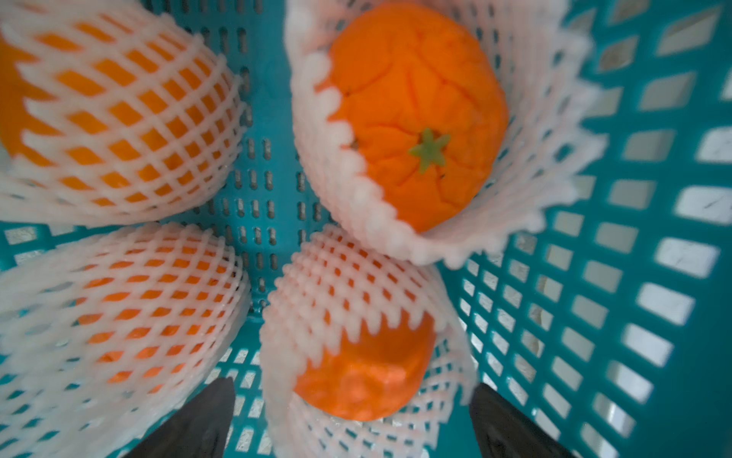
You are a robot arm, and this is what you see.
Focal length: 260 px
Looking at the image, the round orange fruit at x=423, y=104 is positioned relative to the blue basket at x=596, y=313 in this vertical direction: up.
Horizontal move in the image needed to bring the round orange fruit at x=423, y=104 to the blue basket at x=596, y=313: right.
